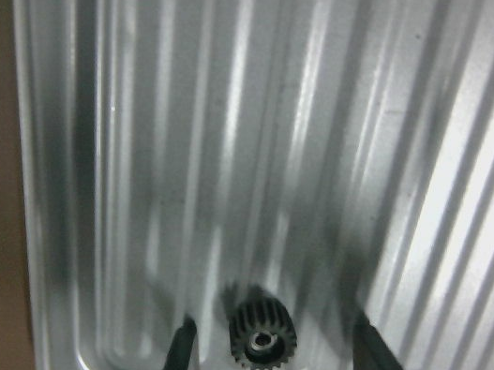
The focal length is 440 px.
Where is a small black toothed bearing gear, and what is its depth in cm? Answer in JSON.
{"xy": [261, 327], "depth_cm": 13.9}
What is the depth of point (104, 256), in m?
0.143
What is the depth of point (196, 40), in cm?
11.8
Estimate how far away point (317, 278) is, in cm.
14.6
